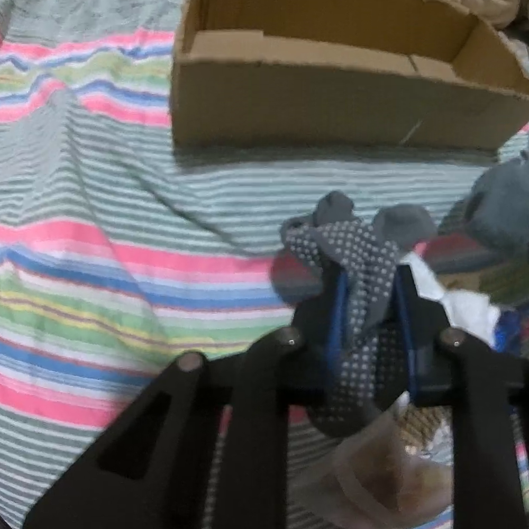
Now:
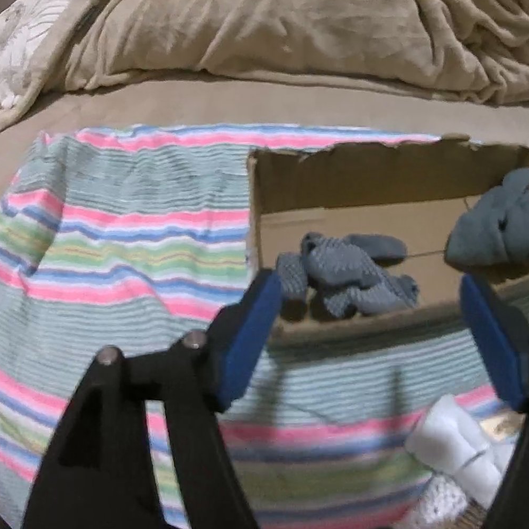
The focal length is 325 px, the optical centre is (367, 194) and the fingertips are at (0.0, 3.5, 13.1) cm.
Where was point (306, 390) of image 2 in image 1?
[210, 197]
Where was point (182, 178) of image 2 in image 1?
[124, 7]
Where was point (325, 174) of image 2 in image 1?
out of view
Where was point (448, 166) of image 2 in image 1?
[394, 14]
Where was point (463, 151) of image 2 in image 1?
out of view
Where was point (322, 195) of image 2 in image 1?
[265, 16]
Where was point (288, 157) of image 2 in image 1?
out of view
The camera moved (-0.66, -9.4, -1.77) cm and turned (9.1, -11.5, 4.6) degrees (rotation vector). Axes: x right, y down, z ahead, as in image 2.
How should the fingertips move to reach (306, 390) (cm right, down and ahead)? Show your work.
Match in image 1: (210, 197)
Lens distortion: too large to triangulate
Depth by eye ≈ 17.9 cm
Right of the camera ≈ -4.0 cm
Down from the camera ≈ 12.6 cm
From the fingertips = (right, down, depth) − fingertips = (-4.0, 12.6, 17.9) − (0.0, 3.5, 13.1) = (-4.0, 9.1, 4.8) cm
Would the fingertips close on that exact spot? no
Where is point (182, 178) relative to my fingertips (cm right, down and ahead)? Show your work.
Match in image 1: (124, 7)
Lens distortion: too large to triangulate
Depth by eye ≈ 25.9 cm
Right of the camera ≈ -16.8 cm
Down from the camera ≈ -1.5 cm
From the fingertips = (right, down, depth) − fingertips = (-16.8, -1.5, 25.9) − (0.0, 3.5, 13.1) = (-16.8, -5.0, 12.8) cm
Would the fingertips close on that exact spot? no
